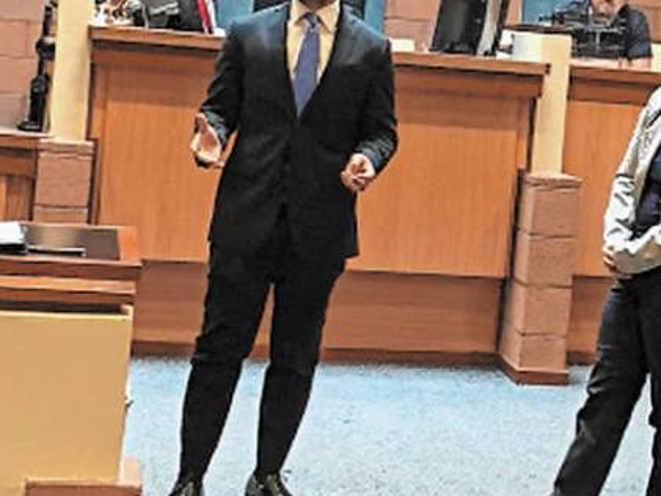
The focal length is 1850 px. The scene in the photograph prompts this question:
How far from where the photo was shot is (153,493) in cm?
499

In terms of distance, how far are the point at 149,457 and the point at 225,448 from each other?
30 centimetres

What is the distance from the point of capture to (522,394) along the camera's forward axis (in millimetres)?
6635

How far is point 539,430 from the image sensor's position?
6.10m

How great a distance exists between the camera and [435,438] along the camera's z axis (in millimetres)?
5880

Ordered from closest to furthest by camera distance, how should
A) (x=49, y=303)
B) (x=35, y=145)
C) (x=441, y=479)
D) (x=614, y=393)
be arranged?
(x=49, y=303), (x=614, y=393), (x=441, y=479), (x=35, y=145)

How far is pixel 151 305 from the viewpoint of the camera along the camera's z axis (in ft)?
22.1

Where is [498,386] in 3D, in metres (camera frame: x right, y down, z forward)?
(0.60, 0.50, 6.74)

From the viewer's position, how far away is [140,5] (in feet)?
22.0

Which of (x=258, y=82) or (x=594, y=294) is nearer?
(x=258, y=82)

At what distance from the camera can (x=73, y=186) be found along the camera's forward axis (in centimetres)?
639

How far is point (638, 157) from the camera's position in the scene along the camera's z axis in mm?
4526

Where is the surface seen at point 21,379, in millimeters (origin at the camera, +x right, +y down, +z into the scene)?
(-508, 215, 3035)

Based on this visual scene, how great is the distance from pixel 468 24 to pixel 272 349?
102 inches

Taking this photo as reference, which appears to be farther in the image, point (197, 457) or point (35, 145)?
point (35, 145)

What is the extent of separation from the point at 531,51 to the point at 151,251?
5.41 ft

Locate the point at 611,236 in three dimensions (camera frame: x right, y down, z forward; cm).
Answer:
(67, -3, 448)

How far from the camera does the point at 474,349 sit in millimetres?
7075

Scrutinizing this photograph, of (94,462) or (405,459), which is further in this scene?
(405,459)

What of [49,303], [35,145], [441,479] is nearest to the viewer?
[49,303]

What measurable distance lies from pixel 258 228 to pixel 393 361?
8.17ft

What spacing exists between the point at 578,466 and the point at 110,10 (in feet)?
9.78

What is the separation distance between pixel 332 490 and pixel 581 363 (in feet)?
7.49
